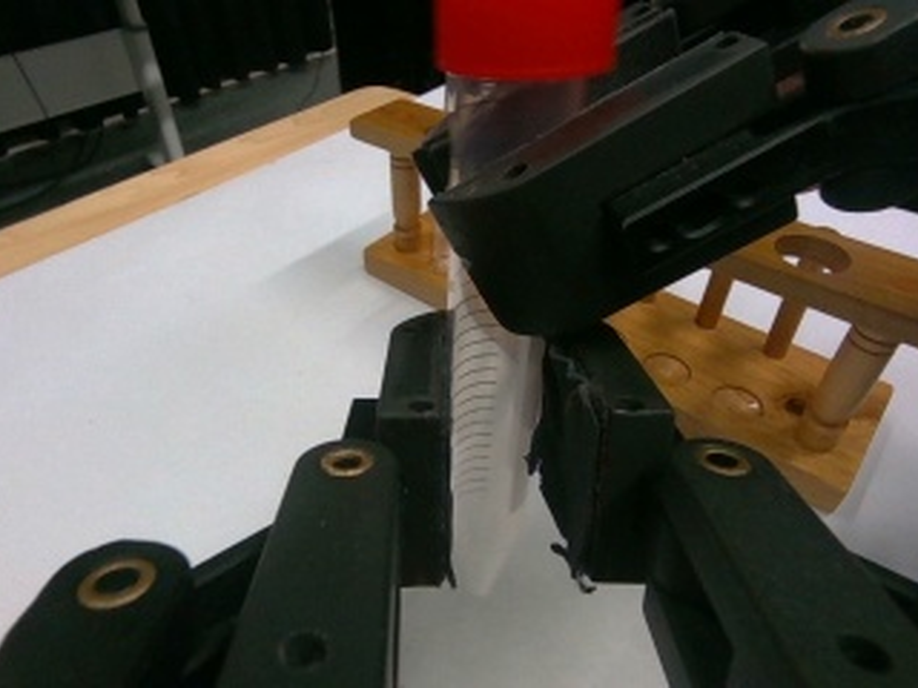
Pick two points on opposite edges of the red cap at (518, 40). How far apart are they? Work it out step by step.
Actual span ≈ 1.9 cm
Opposite edges: (437, 40), (612, 40)
Span in pixels = 612 - 437 = 175 px
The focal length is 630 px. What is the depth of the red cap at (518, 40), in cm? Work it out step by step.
Depth = focal length · actual span / span in pixels = 630 · 1.9 / 175 = 6.8 cm
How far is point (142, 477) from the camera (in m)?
0.240
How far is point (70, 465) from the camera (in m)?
0.245
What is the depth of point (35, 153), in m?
1.878
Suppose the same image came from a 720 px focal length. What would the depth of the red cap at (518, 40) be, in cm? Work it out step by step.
Depth = focal length · actual span / span in pixels = 720 · 1.9 / 175 = 7.8 cm
